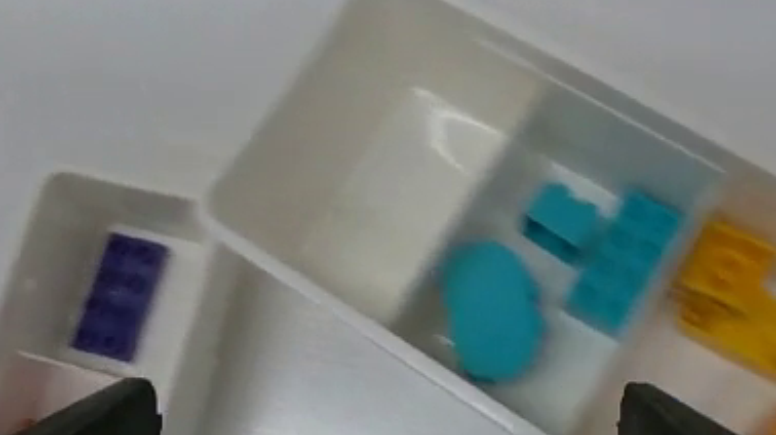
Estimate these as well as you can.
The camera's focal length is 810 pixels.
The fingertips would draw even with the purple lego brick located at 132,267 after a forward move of 7.7 inches.
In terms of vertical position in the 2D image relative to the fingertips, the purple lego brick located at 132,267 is further up.
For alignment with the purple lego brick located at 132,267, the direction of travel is left.
